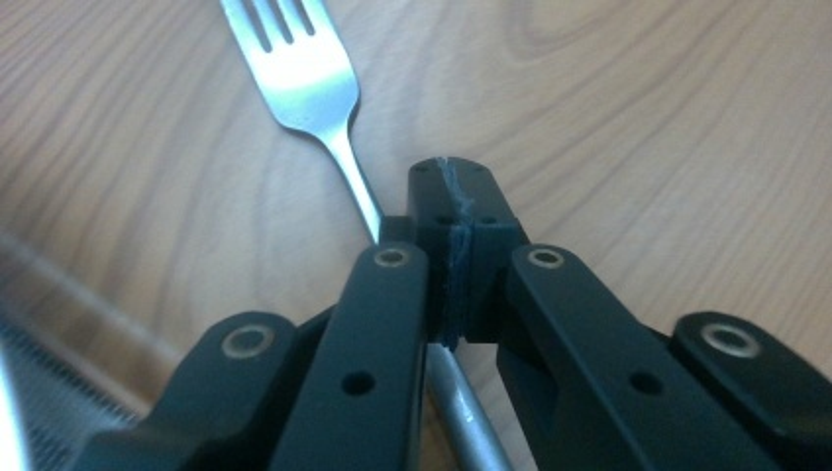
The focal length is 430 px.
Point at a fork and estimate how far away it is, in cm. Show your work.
Pixel: (314, 89)
Endpoints: (286, 127), (359, 93)
Apparent size = sqrt((359 - 286)^2 + (127 - 93)^2) = 81 px
Actual size ≈ 2.1 cm
Depth = focal length * actual size / apparent size = 430 * 2.1 / 81 = 11.1 cm
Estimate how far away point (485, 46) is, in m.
0.117
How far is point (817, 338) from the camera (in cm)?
12.3
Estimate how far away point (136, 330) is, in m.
0.101
